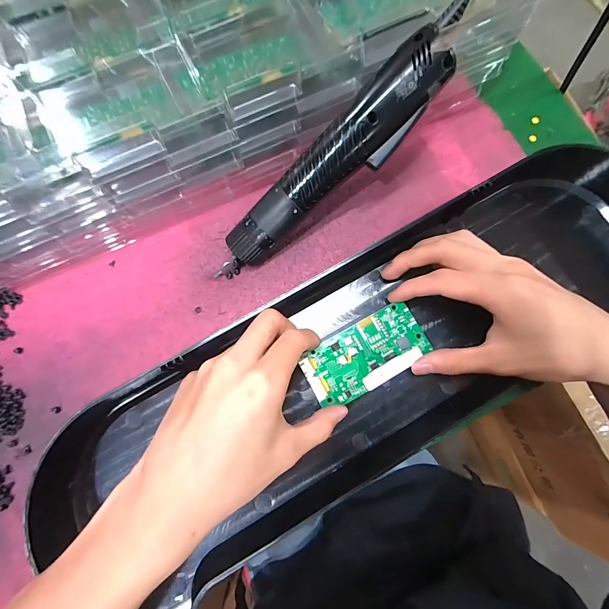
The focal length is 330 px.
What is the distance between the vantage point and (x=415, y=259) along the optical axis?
248 millimetres

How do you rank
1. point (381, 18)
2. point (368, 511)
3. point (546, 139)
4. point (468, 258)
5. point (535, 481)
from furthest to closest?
point (535, 481)
point (368, 511)
point (546, 139)
point (381, 18)
point (468, 258)

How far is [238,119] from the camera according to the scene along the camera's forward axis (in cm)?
22.7

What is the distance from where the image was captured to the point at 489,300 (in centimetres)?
21.3

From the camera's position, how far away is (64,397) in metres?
0.26

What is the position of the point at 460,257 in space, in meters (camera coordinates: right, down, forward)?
(0.106, -0.032, 0.228)

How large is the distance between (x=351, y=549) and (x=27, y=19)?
0.55 metres

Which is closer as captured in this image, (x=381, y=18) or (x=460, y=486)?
(x=381, y=18)

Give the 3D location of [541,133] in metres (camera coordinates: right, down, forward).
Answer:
(0.225, -0.162, 0.316)

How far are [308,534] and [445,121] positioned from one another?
462 mm

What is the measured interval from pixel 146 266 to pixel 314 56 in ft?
0.69

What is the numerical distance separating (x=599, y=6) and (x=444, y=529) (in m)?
2.03

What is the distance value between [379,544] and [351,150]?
389 millimetres

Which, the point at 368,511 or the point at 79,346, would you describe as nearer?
the point at 79,346

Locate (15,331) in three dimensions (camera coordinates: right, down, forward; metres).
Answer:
(-0.235, 0.022, 0.271)

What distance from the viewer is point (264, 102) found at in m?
0.23

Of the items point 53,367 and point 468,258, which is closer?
point 468,258

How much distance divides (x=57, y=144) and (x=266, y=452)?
244 millimetres

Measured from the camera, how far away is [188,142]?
0.814 ft

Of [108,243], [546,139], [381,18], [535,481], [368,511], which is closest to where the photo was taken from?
[381,18]

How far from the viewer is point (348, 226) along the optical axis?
29.1 centimetres

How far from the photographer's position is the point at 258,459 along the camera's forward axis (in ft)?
0.61

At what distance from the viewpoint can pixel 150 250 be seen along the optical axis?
0.29 metres
